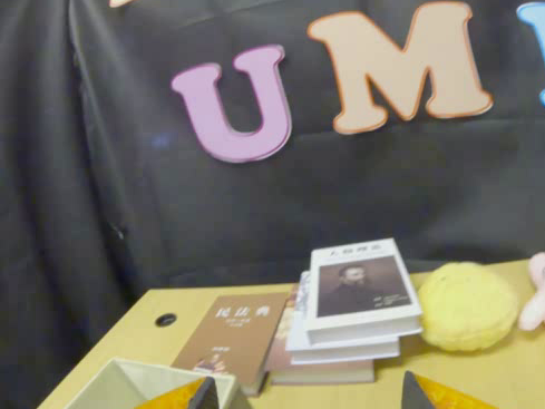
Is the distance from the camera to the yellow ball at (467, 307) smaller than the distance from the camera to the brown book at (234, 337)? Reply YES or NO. YES
